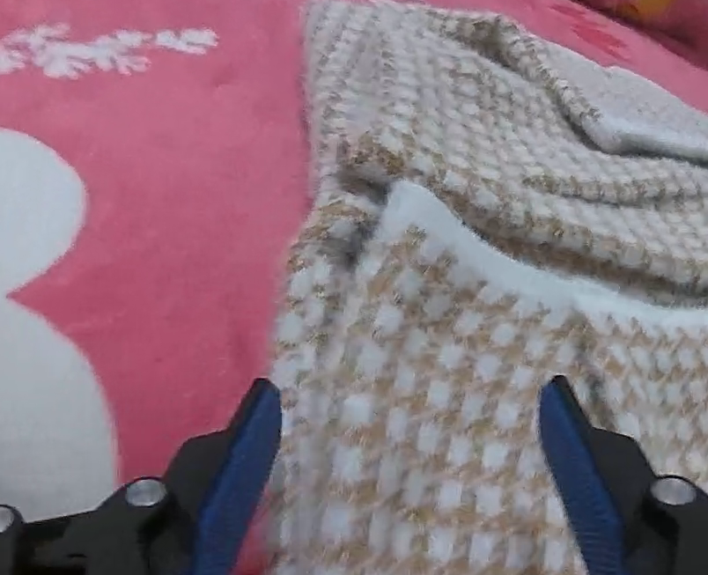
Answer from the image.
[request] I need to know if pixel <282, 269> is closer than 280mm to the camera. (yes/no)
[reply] Yes
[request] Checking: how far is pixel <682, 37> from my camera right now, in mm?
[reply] Estimated at 644mm.
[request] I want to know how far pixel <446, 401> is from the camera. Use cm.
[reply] The depth is 14.6cm.
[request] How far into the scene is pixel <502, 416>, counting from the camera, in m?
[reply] 0.148m.
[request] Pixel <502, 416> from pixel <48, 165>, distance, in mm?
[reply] The distance is about 188mm.
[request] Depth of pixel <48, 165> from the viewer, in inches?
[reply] Estimated at 7.3in.
